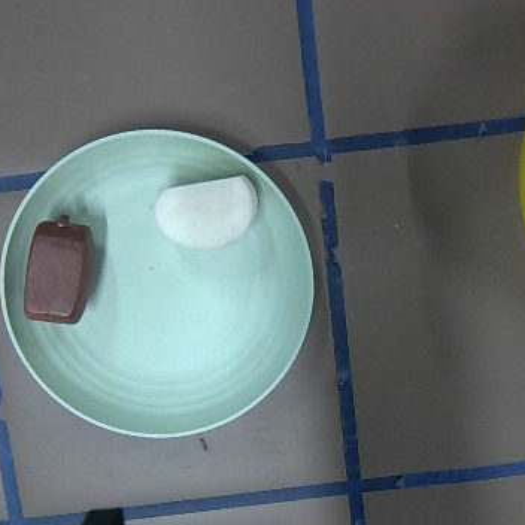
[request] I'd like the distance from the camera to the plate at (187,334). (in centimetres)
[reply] About 47.9 centimetres.
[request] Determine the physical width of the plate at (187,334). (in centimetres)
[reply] About 20.3 centimetres.
